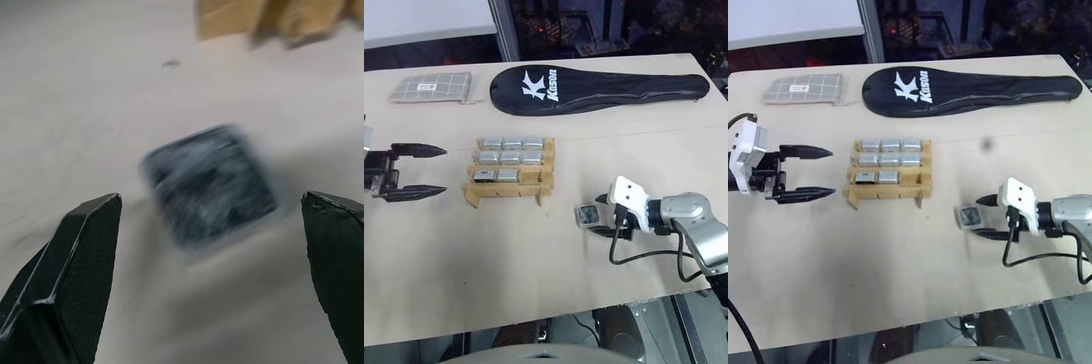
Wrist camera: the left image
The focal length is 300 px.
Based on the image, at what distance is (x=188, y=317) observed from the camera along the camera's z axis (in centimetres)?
10.1

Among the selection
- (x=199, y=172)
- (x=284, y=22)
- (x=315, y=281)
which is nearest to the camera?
(x=315, y=281)

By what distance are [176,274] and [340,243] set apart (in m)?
0.058

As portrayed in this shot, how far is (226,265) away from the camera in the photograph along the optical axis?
11.2 centimetres

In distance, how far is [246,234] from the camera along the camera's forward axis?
0.117m

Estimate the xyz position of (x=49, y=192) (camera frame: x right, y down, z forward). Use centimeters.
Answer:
(-5.9, 0.5, 13.3)

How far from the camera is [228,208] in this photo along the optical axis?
0.340ft

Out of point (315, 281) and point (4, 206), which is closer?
point (315, 281)

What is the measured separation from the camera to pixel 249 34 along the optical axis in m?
0.175

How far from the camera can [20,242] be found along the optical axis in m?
0.122

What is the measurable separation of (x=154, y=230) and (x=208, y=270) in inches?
1.02

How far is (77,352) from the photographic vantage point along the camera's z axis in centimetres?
6.3

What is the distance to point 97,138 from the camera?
0.146 metres

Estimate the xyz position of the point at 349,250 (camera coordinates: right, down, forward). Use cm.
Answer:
(4.0, 1.6, 7.1)

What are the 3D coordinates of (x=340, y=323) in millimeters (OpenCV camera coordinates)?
(38, 34, 71)

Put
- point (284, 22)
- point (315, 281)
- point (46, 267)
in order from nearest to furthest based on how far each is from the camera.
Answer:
point (46, 267) < point (315, 281) < point (284, 22)

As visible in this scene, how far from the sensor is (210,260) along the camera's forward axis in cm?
11.3

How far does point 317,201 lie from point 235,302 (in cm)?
4.4

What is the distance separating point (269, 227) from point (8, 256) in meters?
0.104

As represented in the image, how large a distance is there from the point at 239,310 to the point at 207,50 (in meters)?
0.140

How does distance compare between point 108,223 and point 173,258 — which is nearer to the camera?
point 108,223

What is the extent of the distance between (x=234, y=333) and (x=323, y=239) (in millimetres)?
42

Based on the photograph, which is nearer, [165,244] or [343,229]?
[343,229]
